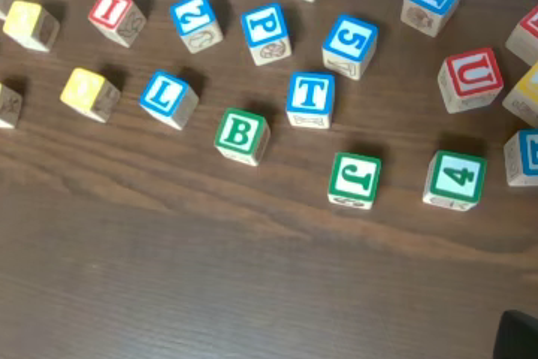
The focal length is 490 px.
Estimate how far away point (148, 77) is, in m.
0.405
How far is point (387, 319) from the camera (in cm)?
32.5
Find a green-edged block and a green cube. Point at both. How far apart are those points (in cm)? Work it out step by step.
Green-edged block: pixel (241, 133), depth ~ 34.3 cm
Green cube: pixel (353, 181), depth ~ 31.9 cm
Offset in the image plane ~ 8.1 cm
Depth offset = 34.3 - 31.9 = 2.4 cm
Total distance = sqrt(offset in the image plane**2 + depth offset**2) = sqrt(8.1**2 + 2.4**2) = 8.4 cm
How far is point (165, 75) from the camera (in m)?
0.368
